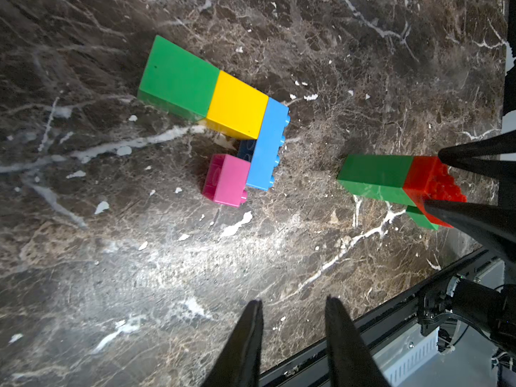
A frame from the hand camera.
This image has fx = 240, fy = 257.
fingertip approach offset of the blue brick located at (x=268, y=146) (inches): 4.2
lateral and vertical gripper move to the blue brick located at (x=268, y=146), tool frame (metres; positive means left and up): (0.016, 0.023)
